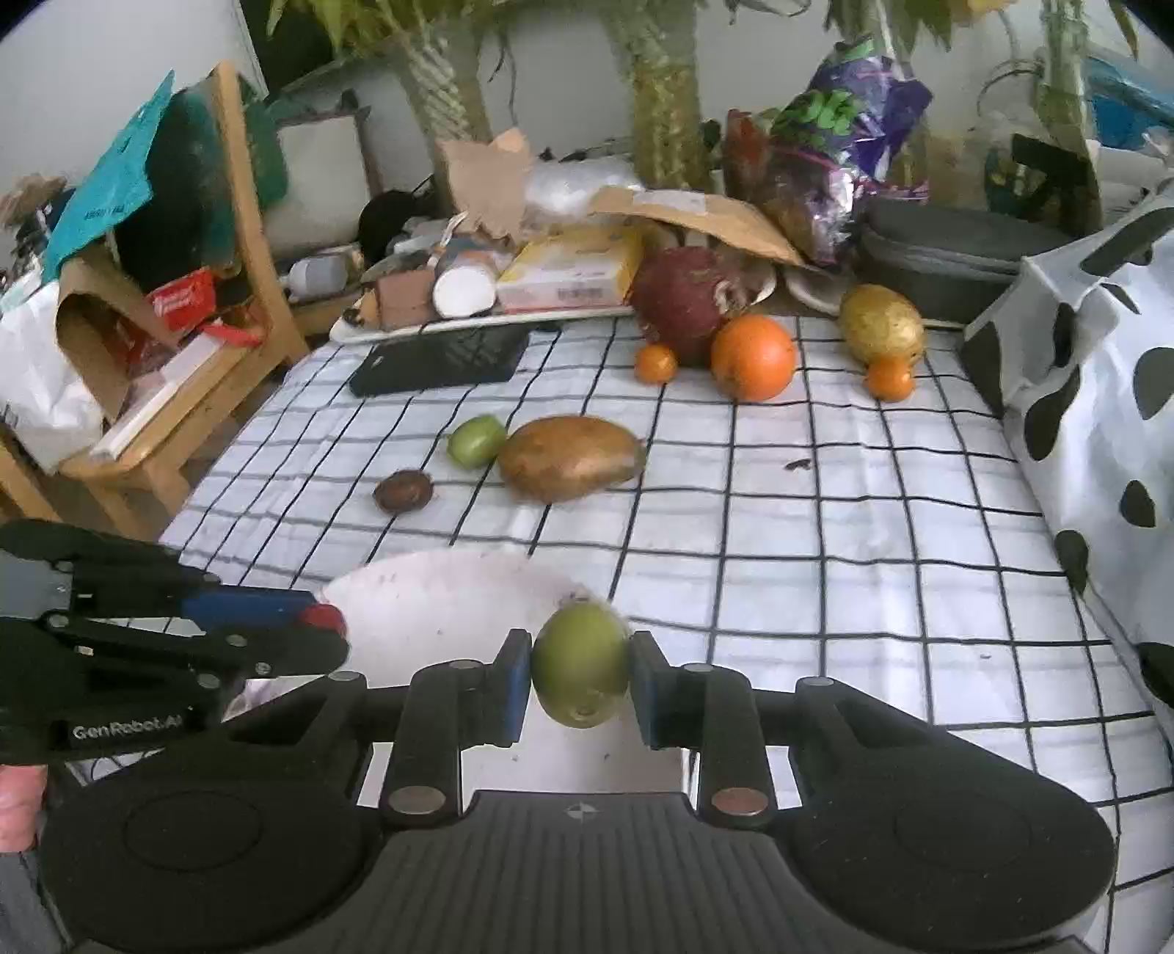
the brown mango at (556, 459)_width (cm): 4.3
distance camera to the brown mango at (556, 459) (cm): 27.1
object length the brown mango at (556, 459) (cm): 7.4
